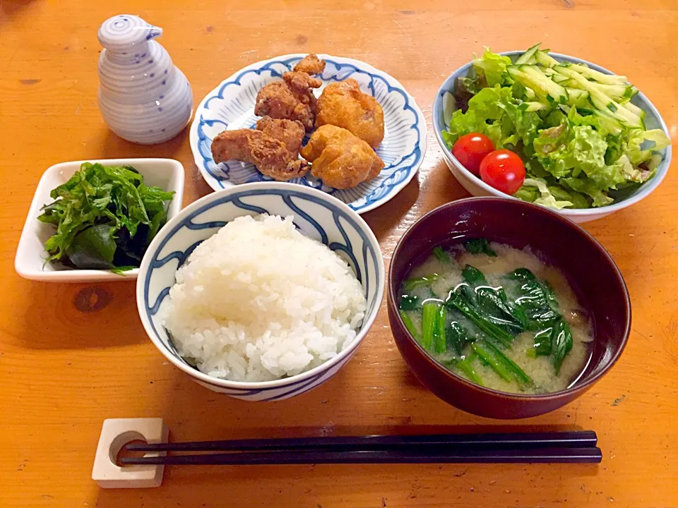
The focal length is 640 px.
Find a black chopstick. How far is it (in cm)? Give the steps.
Position in the image: (385, 458)
Opposite edges: (121, 461), (601, 454)
Span in the image = √((601 - 121)² + (461 - 454)²) = 480 px
Actual span ≈ 21.3 cm
Depth = focal length · actual span / span in the image = 640 · 21.3 / 480 = 28.4 cm
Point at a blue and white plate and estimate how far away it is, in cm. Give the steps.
Position in the image: (337, 69)
Opposite edges: (195, 118), (424, 137)
Span in the image = √((424 - 195)² + (137 - 118)²) = 230 px
Actual span ≈ 15.0 cm
Depth = focal length · actual span / span in the image = 640 · 15.0 / 230 = 41.7 cm
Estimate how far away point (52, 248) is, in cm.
33.9
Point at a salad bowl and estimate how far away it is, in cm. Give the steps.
Position in the image: (490, 190)
Opposite edges: (433, 123), (668, 167)
Span in the image = √((668 - 433)² + (167 - 123)²) = 239 px
Actual span ≈ 13.8 cm
Depth = focal length · actual span / span in the image = 640 · 13.8 / 239 = 37.0 cm
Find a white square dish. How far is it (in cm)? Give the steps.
Position in the image: (44, 231)
Opposite edges: (14, 266), (175, 160)
Span in the image = √((175 - 14)² + (266 - 160)²) = 193 px
Actual span ≈ 10.4 cm
Depth = focal length · actual span / span in the image = 640 · 10.4 / 193 = 34.5 cm
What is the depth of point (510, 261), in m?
0.319
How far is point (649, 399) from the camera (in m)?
0.316
